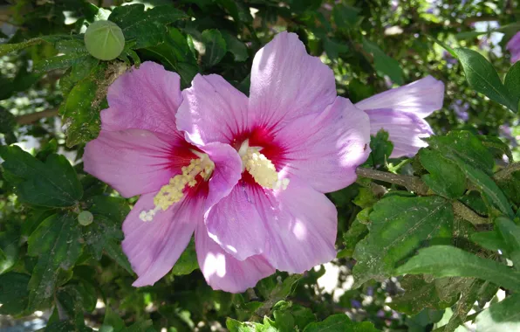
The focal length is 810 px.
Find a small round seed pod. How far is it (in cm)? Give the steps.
Pixel: (104, 40)
Edge pixels: (88, 27), (120, 53)
Span in the image = sqrt((120 - 88)^2 + (53 - 27)^2) = 41 px
Actual span: about 1.5 cm
Depth = focal length * actual span / span in the image = 810 * 1.5 / 41 = 29.6 cm
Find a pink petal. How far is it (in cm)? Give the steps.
Pixel: (135, 160)
Edge pixels: (83, 160), (195, 156)
Span in the image = sqrt((195 - 83)^2 + (160 - 156)^2) = 112 px
Actual span: about 4.7 cm
Depth = focal length * actual span / span in the image = 810 * 4.7 / 112 = 34.0 cm
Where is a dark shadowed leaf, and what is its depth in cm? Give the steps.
Pixel: (52, 254)
Edge pixels: (34, 307), (66, 213)
Span in the image = sqrt((66 - 34)^2 + (307 - 213)^2) = 99 px
Actual span: about 4.3 cm
Depth = focal length * actual span / span in the image = 810 * 4.3 / 99 = 35.2 cm
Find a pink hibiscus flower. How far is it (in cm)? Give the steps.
Pixel: (278, 155)
Edge pixels: (273, 39), (287, 270)
Span in the image = sqrt((287 - 273)^2 + (270 - 39)^2) = 231 px
Actual span: about 9.3 cm
Depth = focal length * actual span / span in the image = 810 * 9.3 / 231 = 32.6 cm
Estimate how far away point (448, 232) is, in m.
0.31
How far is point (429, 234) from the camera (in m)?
0.31
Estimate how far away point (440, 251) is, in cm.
26.5
